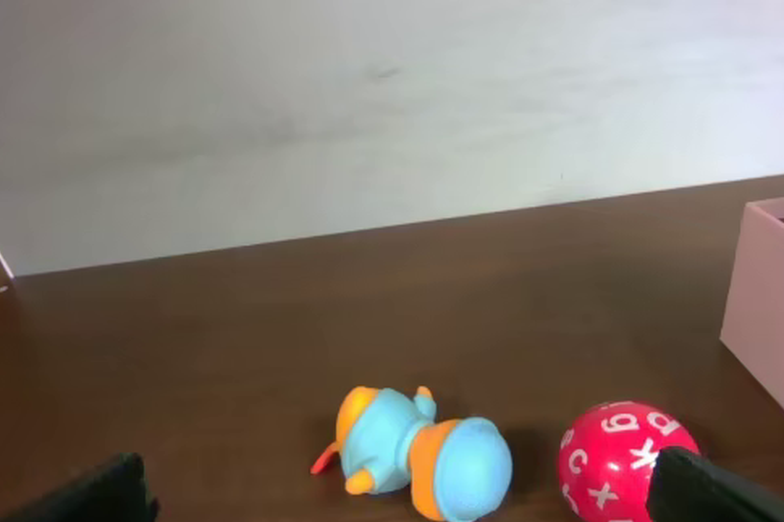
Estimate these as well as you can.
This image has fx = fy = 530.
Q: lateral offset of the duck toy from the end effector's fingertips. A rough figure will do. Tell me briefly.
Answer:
Best guess: 2 cm to the right.
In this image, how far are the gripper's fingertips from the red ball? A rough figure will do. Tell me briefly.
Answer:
17 cm from the fingertips.
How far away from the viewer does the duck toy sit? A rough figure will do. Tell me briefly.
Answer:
About 25 cm from the camera.
